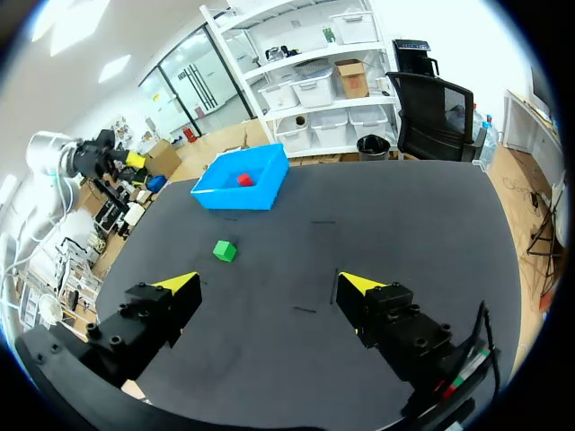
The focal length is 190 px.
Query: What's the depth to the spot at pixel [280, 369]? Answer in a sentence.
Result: The spot at pixel [280, 369] sits about 7.6 in away.
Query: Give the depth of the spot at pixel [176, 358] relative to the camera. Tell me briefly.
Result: About 9.4 in.
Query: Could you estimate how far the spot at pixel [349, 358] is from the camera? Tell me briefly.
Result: Somewhere near 6.9 in.
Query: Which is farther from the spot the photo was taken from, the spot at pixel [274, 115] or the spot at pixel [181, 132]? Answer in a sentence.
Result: The spot at pixel [181, 132] is the more distant one.
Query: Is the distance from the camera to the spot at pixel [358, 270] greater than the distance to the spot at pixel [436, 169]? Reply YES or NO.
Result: NO
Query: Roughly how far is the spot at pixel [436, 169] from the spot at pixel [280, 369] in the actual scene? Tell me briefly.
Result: Approximately 18.8 in.
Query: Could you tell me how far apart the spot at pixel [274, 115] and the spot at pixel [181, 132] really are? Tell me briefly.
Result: Best guess: 139.8 in.
